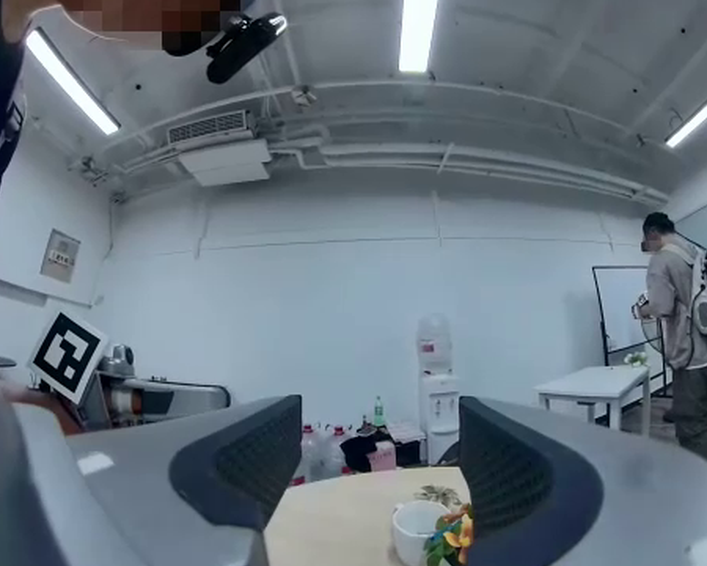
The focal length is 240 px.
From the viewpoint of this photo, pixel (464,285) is 209.3 cm away.
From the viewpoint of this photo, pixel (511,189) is 234.3 cm away.
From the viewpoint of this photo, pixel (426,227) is 227.8 cm away.
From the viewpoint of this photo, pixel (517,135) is 230.2 cm away.
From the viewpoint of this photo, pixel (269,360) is 205.8 cm away.
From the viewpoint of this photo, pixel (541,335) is 190.1 cm away.
